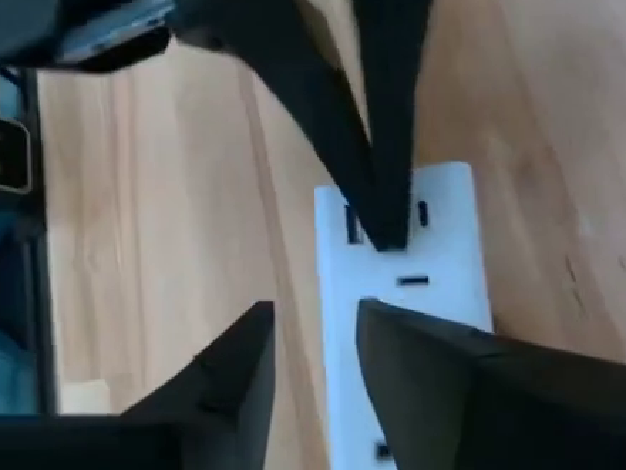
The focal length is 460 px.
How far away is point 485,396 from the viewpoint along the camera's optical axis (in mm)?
62

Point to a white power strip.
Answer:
(411,301)

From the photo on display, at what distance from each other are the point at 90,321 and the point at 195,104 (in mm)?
119

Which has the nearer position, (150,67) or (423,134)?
(423,134)

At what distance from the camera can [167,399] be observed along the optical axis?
5.9 cm

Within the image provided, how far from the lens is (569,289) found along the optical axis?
154 millimetres

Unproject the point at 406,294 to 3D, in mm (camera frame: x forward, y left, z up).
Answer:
(127, -25, -16)

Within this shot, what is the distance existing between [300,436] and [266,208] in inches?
3.59

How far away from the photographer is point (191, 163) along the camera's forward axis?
0.217 meters

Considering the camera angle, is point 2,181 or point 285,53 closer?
point 285,53

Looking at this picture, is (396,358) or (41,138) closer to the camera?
(396,358)

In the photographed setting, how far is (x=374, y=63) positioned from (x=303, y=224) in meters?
0.083

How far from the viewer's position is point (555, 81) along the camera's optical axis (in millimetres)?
170

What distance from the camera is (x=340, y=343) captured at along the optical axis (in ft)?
0.421

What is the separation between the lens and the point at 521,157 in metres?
0.168

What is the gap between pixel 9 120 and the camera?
25.1 cm

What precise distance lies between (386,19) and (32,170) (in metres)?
0.225

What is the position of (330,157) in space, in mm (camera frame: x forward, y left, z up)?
(126, -4, 21)
